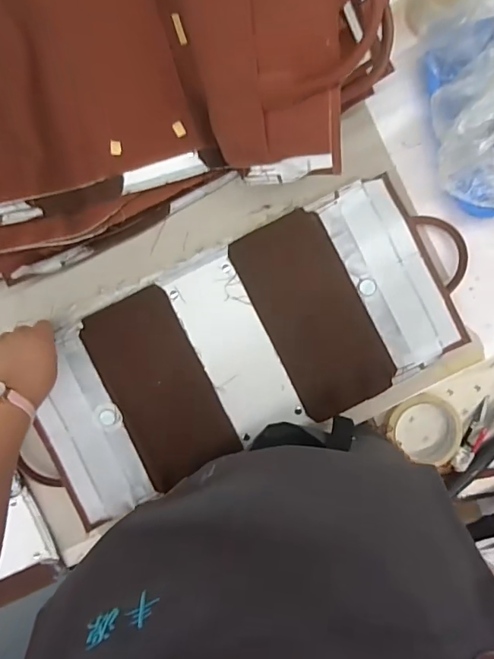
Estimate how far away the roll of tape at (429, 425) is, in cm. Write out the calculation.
Opposite edges: (399, 404), (455, 455)
Real span ≈ 9.8 cm
Span in the image = sqrt((455 - 399)^2 + (455 - 404)^2) = 76 px
Focal length ≈ 460 px
Depth = focal length * real span / span in the image = 460 * 9.8 / 76 = 59.3 cm
